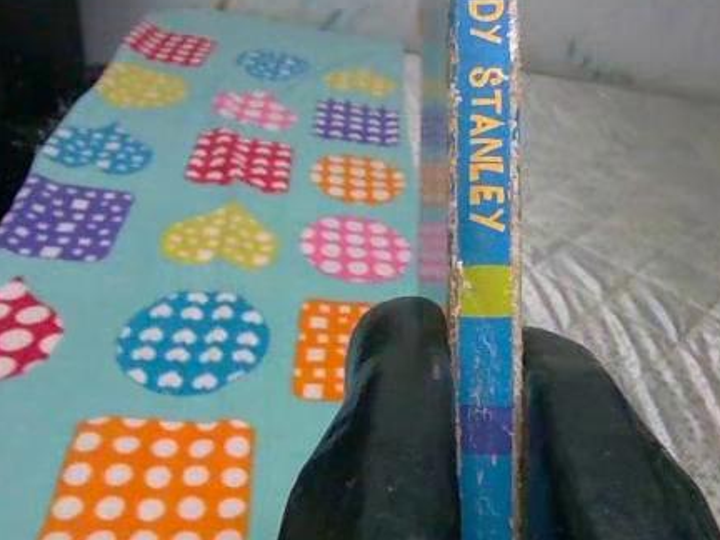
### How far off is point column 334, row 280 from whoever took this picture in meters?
0.749

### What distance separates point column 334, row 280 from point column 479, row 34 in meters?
0.663

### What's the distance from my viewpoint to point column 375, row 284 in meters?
0.755

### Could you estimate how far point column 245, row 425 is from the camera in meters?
0.572

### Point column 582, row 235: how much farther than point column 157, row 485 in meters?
0.386

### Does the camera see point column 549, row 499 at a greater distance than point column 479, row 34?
no

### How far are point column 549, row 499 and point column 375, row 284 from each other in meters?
0.695

